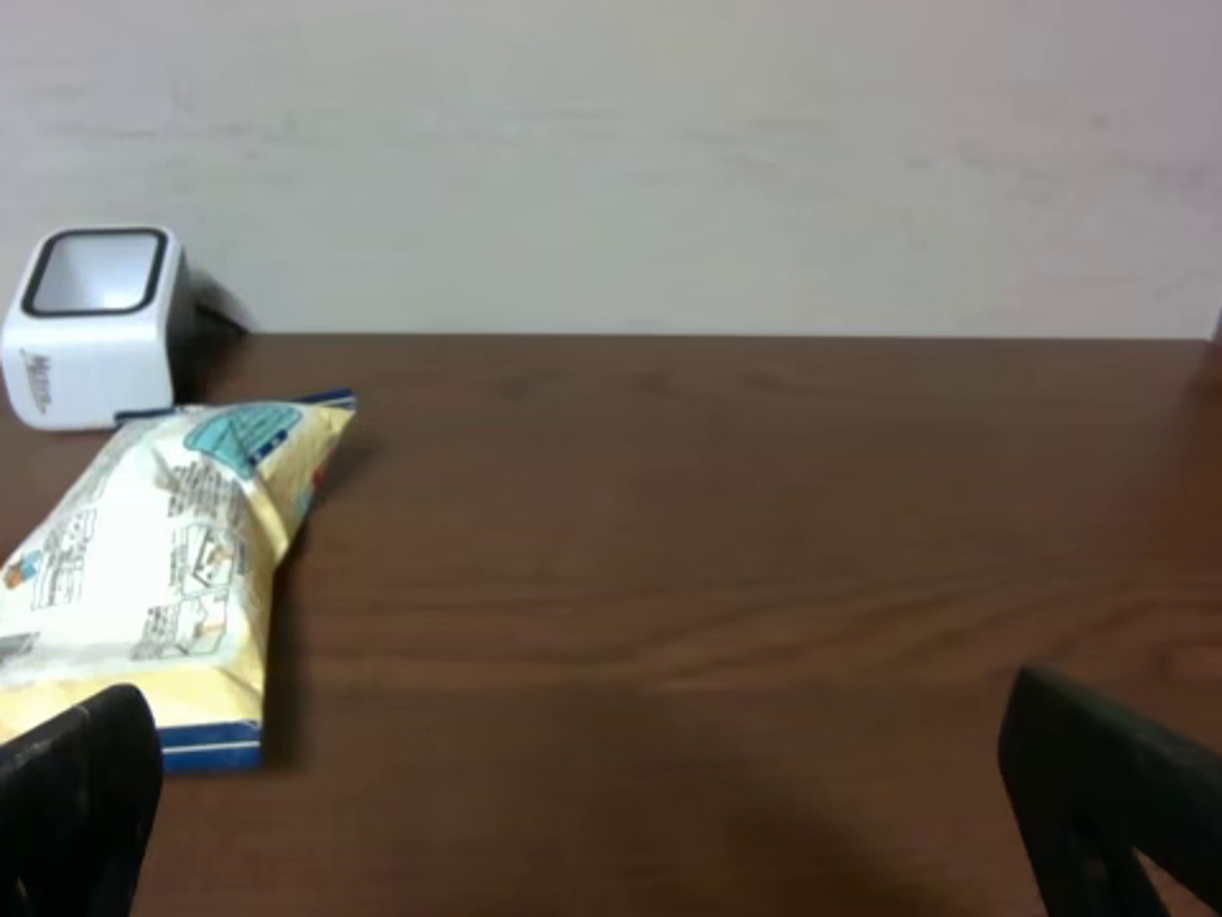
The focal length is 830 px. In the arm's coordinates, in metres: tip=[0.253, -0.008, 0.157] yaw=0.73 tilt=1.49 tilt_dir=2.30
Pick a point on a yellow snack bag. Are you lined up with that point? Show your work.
Yellow snack bag: at (128, 597)
Going straight down, the gripper lands: below the picture
Error right in the picture ~ -0.163 m
Error up in the picture ~ 0.174 m
Picture right, in the arm's axes = (cos(yaw), sin(yaw)) = (cos(0.73), sin(0.73)) = (0.745, 0.667)
Picture up, in the arm's axes = (-sin(yaw), cos(yaw)) = (-0.667, 0.745)
Move = error right * picture right + error up * picture up = -0.163 * (0.745, 0.667) + 0.174 * (-0.667, 0.745) = (-0.237, 0.021) m
New position = tip + move = (0.253, -0.008) + (-0.237, 0.021) = (0.016, 0.013) m
Length of the move = sqrt((-0.237)**2 + 0.021**2) = 0.238 m
Lined up (within 0.02 m)? 0.238 >= 0.02, so no
